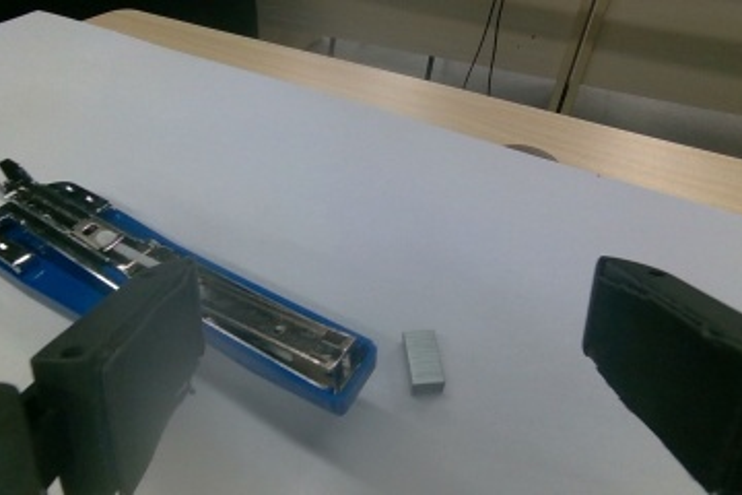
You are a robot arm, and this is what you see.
If the aim is to nudge the open stapler so it ends up nearer the staple strip, should the gripper contact the open stapler on its left or right side from the camera's perspective? Answer: left
A person facing toward the camera: which side of the open stapler is the staple strip on for them, left or right? Answer: left
